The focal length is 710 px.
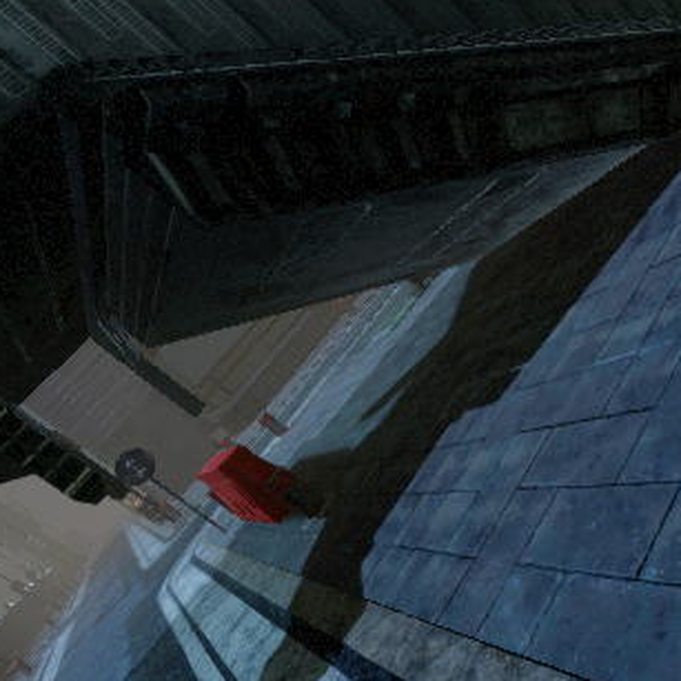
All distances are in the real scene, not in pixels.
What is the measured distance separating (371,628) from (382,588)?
0.85 ft

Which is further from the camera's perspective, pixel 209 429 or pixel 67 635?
pixel 209 429

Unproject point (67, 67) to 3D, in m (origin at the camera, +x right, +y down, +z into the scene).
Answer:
(-1.31, -1.37, 3.95)

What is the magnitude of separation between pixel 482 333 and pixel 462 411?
1.39m

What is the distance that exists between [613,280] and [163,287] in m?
3.49

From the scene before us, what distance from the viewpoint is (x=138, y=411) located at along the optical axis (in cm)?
2628

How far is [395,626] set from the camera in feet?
12.4

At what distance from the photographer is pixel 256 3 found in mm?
4393

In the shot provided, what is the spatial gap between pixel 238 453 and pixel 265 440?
8503mm

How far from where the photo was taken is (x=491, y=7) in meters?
4.94

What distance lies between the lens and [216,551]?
10843mm

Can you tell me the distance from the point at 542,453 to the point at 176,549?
13374 millimetres

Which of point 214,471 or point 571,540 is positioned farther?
point 214,471

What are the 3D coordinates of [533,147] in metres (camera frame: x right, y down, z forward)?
(1.43, -1.41, 5.02)

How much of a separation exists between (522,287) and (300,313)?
1830 cm

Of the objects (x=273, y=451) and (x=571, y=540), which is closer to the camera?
(x=571, y=540)

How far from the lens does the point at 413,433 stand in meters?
6.10

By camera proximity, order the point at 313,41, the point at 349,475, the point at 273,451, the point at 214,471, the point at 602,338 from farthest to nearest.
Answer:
the point at 273,451 > the point at 214,471 > the point at 349,475 > the point at 313,41 > the point at 602,338

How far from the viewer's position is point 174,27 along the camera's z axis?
4.22m

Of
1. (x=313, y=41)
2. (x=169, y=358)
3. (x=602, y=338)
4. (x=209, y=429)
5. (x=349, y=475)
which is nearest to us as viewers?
(x=602, y=338)

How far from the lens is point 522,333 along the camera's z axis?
545 cm

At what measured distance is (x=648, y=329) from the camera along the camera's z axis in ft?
11.6

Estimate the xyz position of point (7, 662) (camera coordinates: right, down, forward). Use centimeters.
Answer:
(-1290, 1301, 3187)
